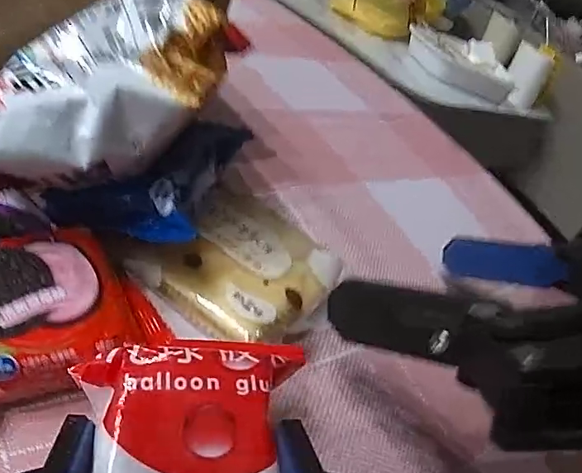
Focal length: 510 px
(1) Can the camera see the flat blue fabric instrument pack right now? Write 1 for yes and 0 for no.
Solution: 0
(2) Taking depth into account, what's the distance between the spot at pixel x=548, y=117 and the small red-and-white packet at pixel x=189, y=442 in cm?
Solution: about 140.2 cm
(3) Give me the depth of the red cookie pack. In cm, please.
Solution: about 14.6 cm
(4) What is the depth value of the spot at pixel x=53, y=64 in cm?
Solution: about 15.4 cm
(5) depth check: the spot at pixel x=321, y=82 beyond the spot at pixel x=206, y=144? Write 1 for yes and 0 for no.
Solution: 1
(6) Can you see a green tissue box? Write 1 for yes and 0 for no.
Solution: 0
